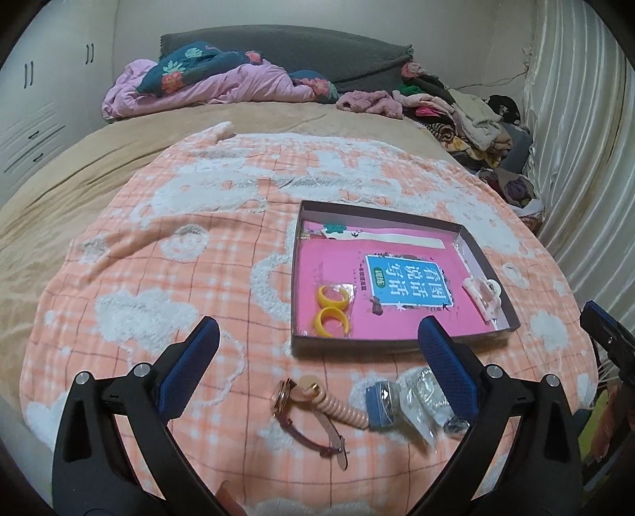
Between the surface at <325, 414> and the surface at <514, 252>, the one lying at greater depth is the surface at <514, 252>.
Between the surface at <335, 316> and the surface at <224, 145>, the one lying at greater depth is the surface at <224, 145>.
Between the surface at <466, 164> and the surface at <371, 326>, the one lying at greater depth is the surface at <466, 164>.
The surface at <371, 326> and the surface at <514, 252> are 43.7 centimeters apart.
Measured from the camera, the surface at <434, 115> is 134.4 centimeters away.
In the real scene, the surface at <466, 164> and the surface at <224, 145> are separated by 166.7 centimeters, point to point.
A string stretched from the surface at <434, 115> to the surface at <325, 414> would measure 177.6 centimeters.
